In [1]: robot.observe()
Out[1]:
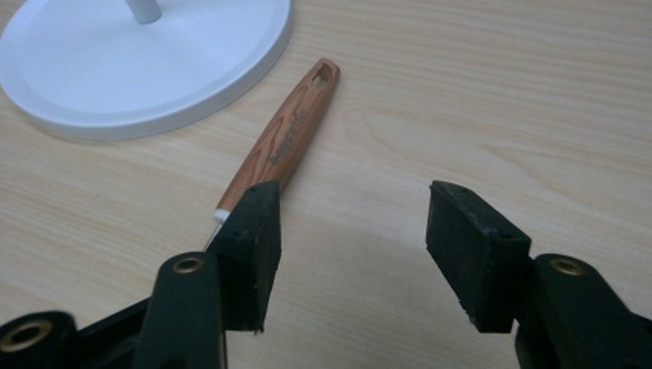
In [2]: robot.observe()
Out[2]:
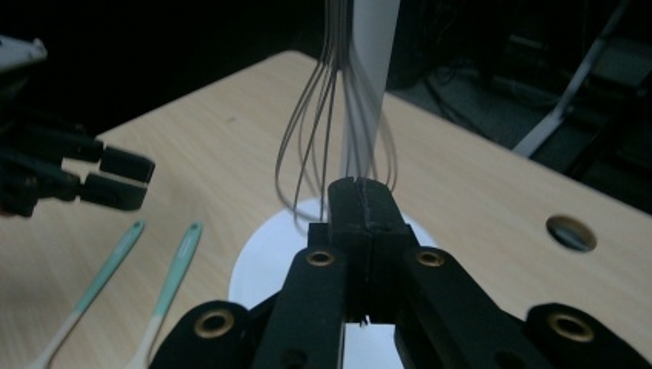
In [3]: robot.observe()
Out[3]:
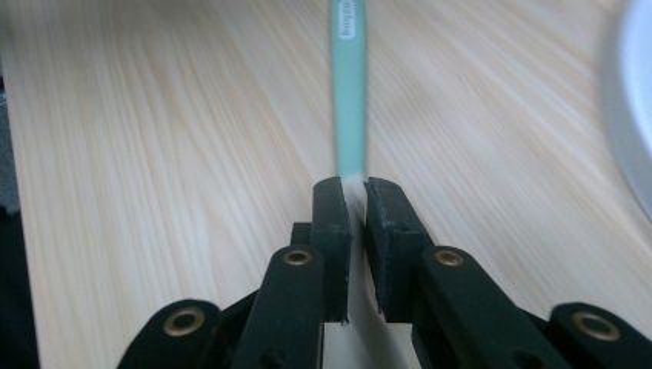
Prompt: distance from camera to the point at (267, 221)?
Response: 4.7 inches

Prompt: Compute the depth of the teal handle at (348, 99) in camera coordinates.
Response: 5.2 inches

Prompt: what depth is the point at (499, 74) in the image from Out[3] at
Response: 5.3 inches

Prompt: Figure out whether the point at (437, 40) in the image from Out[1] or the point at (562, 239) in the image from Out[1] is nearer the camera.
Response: the point at (562, 239) in the image from Out[1]

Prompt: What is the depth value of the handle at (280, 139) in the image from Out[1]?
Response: 7.0 inches

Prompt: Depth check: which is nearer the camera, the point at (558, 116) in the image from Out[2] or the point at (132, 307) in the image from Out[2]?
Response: the point at (132, 307) in the image from Out[2]

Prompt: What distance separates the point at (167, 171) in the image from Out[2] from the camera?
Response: 17.0 inches

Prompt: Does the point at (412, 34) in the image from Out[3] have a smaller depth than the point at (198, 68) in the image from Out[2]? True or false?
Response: true

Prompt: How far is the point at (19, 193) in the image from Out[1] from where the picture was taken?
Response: 7.5 inches

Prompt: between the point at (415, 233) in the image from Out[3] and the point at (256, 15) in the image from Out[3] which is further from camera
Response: the point at (256, 15) in the image from Out[3]

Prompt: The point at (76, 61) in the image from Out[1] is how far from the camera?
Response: 8.9 inches

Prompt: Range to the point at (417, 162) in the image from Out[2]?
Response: 17.3 inches

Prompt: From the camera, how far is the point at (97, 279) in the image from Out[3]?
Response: 4.6 inches

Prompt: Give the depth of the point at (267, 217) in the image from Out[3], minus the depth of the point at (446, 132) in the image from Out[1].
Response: -2.9 inches

